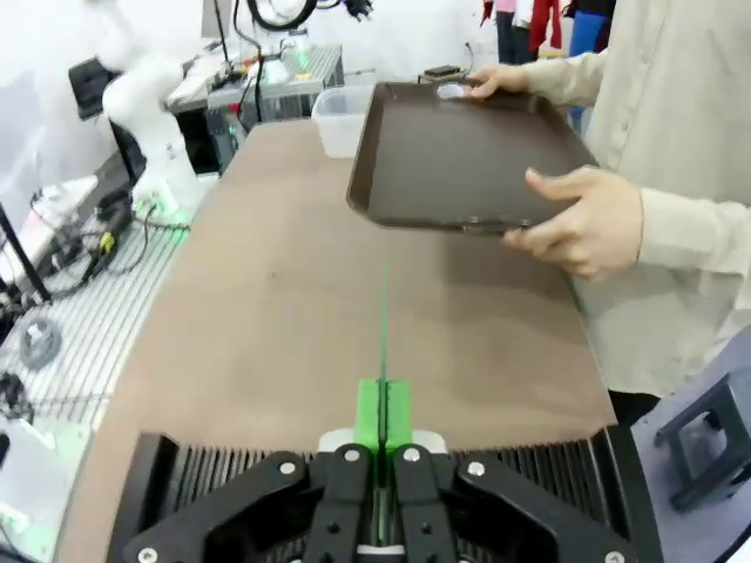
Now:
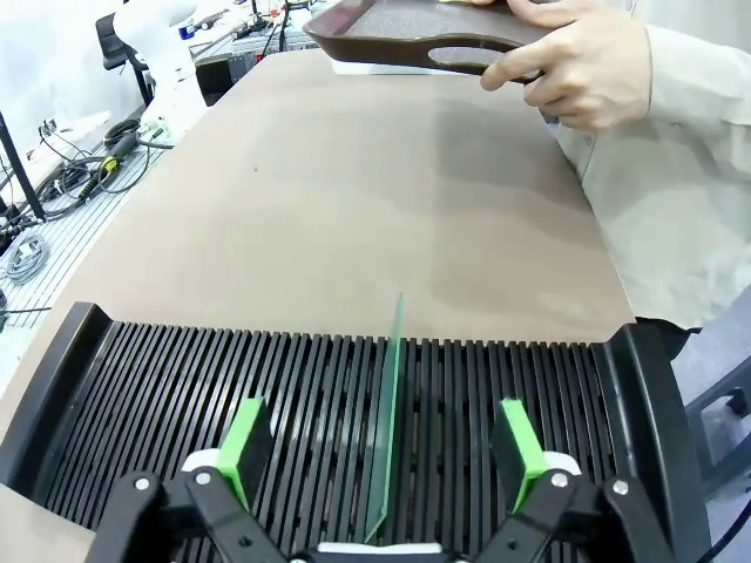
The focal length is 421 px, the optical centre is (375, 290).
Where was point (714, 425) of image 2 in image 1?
[692, 440]
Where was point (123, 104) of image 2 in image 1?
[99, 152]
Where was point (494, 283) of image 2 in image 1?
[499, 389]
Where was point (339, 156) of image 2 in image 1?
[349, 261]
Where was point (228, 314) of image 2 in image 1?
[281, 433]
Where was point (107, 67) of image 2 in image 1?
[82, 116]
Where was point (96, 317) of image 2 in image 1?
[165, 447]
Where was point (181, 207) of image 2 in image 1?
[208, 317]
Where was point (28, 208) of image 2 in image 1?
[28, 285]
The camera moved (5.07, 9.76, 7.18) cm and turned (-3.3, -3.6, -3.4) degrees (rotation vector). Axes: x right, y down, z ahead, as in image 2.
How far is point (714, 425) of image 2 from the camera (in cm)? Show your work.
In image 1: (692, 440)
Lens distortion: too large to triangulate
Estimated depth ≈ 101.1 cm
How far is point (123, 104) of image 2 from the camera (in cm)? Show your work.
In image 1: (99, 152)
Lens distortion: too large to triangulate
Estimated depth ≈ 268.6 cm
